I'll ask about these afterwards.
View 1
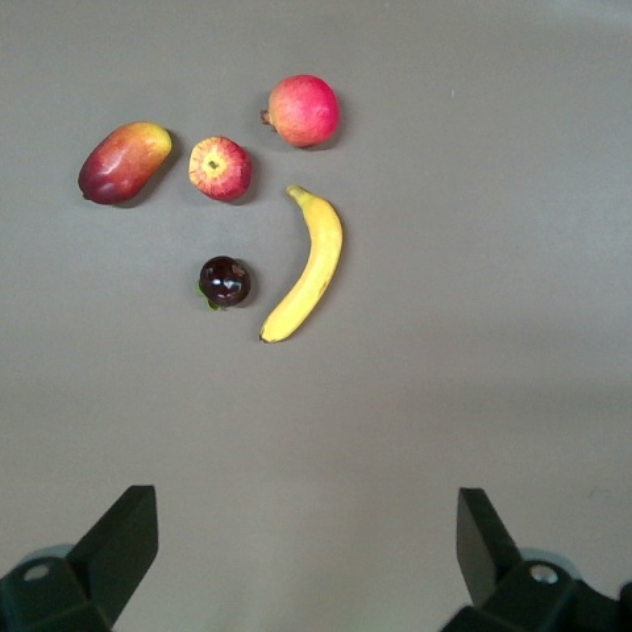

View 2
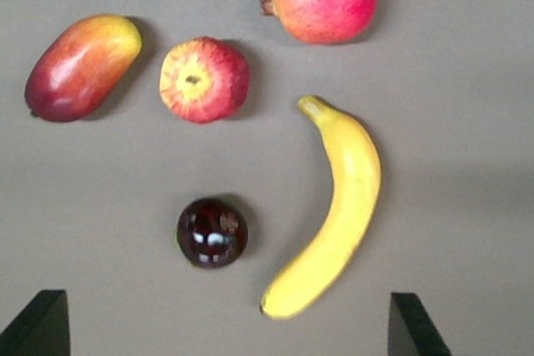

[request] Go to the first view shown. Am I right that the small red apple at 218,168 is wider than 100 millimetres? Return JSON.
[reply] {"answer": false}
